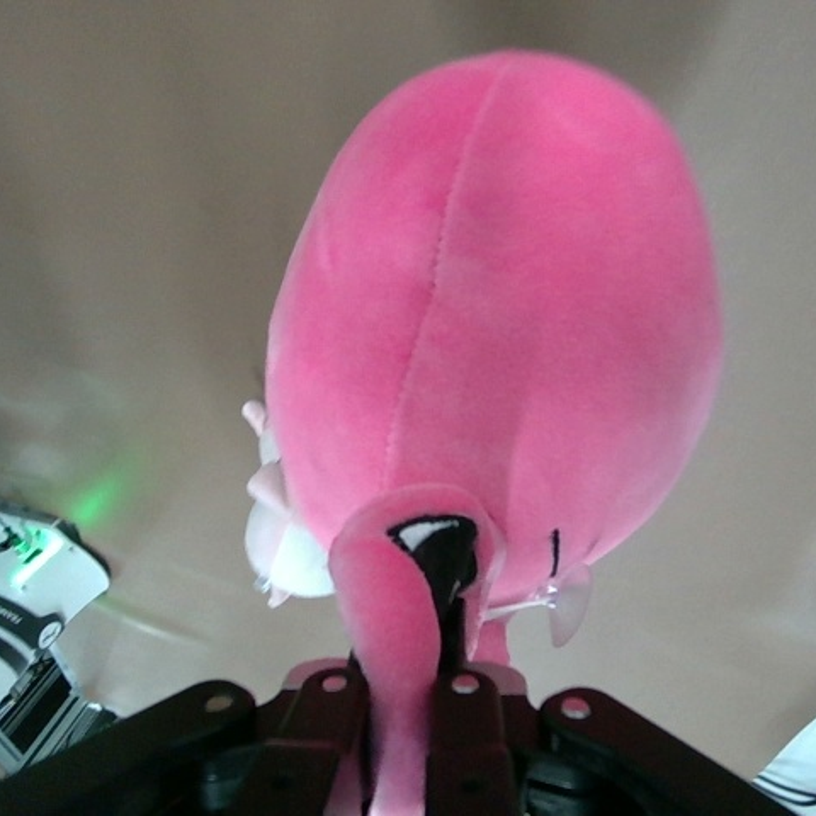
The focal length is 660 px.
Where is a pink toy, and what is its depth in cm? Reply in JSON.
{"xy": [495, 344], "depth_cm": 15.2}
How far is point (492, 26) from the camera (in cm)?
36.6
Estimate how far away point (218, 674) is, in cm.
117.7
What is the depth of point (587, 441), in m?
0.163
